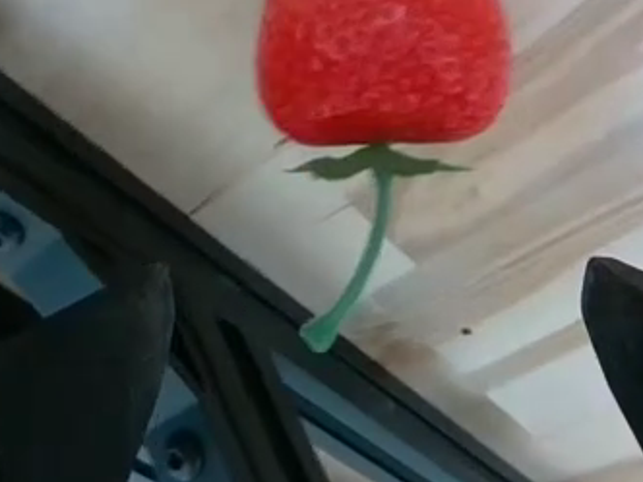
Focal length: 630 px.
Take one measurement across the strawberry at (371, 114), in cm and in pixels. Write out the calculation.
Real size: about 3.4 cm
Opposite edges: (279, 130), (506, 91)
Size in pixels = sqrt((506 - 279)^2 + (130 - 91)^2) = 230 px
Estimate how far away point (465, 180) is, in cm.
14.1
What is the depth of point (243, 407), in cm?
13.0
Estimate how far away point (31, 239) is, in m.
0.120
